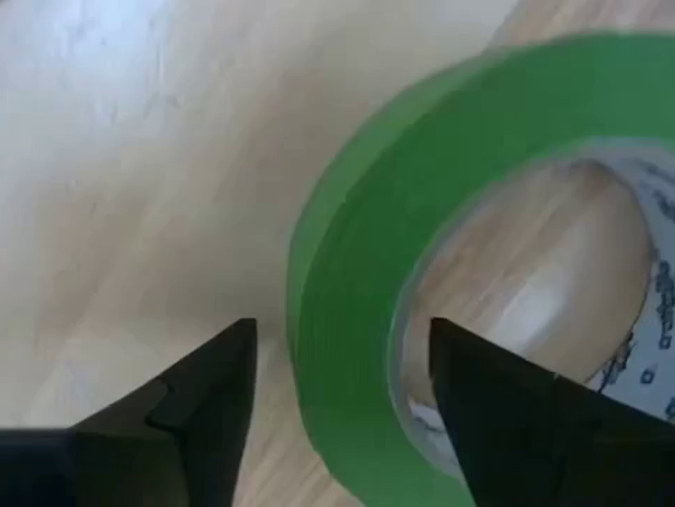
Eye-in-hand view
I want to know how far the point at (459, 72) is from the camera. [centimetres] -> 9.2 centimetres
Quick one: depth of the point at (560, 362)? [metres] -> 0.133 metres
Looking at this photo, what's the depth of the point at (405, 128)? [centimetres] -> 8.3 centimetres
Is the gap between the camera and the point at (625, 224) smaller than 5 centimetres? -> nope
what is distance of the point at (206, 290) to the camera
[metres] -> 0.108 metres
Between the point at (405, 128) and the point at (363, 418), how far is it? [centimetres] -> 6.0 centimetres
